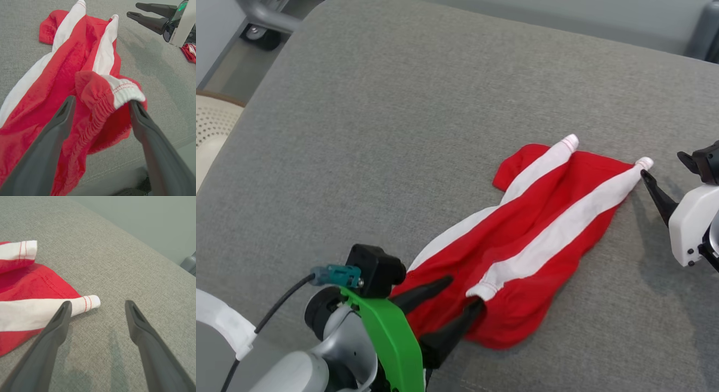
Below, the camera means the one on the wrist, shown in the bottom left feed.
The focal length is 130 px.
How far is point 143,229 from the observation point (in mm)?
502

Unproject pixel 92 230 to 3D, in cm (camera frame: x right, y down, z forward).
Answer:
(-1.0, -11.5, 24.0)

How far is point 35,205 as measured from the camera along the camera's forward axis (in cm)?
25.4

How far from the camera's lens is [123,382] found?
0.120 meters

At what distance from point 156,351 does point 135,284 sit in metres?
0.130

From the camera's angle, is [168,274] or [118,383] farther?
[168,274]

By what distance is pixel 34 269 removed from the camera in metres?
0.153

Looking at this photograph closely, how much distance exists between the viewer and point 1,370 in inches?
4.35

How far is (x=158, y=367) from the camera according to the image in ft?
0.195

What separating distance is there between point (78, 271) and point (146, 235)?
0.436m

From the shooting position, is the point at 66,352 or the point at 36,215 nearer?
the point at 66,352

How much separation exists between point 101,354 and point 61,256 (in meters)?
0.139

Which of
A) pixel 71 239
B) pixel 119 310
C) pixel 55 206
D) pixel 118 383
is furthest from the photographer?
pixel 55 206

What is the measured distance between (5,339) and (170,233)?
530mm

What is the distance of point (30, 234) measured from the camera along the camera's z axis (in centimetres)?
20.4

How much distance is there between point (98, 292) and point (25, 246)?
0.094 meters

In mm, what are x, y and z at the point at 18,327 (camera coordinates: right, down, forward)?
(-69, 29, 113)

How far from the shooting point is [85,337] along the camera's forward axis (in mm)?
135

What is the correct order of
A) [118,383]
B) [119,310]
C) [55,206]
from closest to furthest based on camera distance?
1. [118,383]
2. [119,310]
3. [55,206]

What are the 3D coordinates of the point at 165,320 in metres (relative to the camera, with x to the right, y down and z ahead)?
(0.081, 0.032, 0.164)

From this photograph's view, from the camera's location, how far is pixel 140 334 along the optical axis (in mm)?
77

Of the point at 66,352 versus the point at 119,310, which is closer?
the point at 66,352

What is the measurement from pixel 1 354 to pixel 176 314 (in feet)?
0.643
